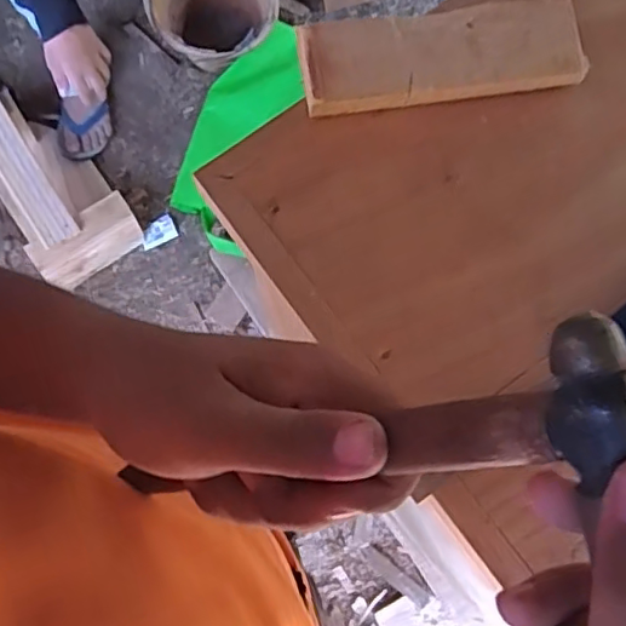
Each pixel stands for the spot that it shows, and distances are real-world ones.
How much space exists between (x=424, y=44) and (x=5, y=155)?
46.08 inches

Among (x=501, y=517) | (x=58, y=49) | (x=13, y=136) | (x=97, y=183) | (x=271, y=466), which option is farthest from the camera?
(x=97, y=183)

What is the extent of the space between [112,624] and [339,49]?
0.330 m

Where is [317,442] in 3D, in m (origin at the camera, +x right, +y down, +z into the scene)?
(0.001, 0.041, 0.214)

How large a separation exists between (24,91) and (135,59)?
0.888 ft

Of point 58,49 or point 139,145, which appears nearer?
point 58,49

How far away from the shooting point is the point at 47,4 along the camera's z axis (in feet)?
3.426

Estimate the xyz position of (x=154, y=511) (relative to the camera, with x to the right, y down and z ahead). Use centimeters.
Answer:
(-7.5, 9.4, 31.8)

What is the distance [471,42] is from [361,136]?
0.285 ft

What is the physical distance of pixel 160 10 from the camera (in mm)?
1430

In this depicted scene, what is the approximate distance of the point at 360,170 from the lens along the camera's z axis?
1.393 feet

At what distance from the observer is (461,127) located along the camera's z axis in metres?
0.433

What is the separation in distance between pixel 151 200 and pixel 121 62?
13.39 inches

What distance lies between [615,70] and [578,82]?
3.2 cm

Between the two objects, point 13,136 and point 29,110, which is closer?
point 13,136

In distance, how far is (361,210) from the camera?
0.418 metres

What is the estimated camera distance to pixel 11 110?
4.347ft

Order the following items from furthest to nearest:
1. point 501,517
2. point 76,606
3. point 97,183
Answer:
point 97,183 > point 501,517 > point 76,606

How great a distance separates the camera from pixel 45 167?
1.449 meters

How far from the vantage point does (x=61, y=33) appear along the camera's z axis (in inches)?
40.46

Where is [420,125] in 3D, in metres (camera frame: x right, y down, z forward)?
(0.067, -0.118, 0.433)

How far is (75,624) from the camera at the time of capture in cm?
24.1

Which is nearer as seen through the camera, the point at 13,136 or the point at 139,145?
the point at 13,136
